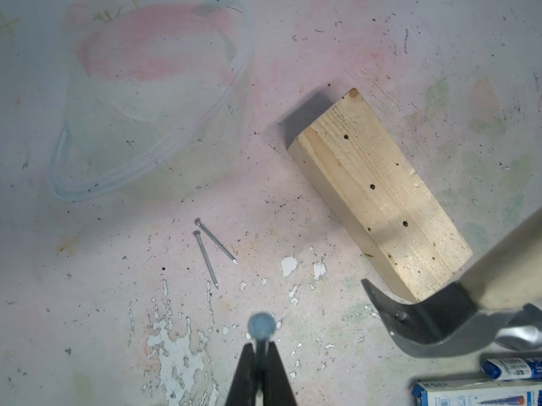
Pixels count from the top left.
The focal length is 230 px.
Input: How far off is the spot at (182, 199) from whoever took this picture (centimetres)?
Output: 24 cm
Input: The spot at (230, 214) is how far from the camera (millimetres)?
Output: 245 mm
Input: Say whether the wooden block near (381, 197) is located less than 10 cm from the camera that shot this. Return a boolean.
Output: false
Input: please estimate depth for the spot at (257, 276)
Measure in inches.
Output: 10 in
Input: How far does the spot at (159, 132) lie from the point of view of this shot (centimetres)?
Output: 24 cm
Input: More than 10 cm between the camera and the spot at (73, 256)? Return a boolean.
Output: true
